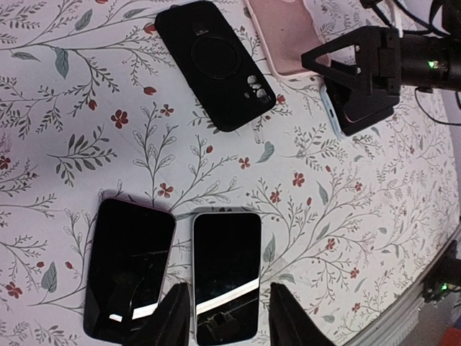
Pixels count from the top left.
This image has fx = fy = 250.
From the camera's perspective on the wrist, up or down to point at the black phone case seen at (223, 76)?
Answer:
up
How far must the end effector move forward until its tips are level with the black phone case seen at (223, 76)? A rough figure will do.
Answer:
roughly 19 cm
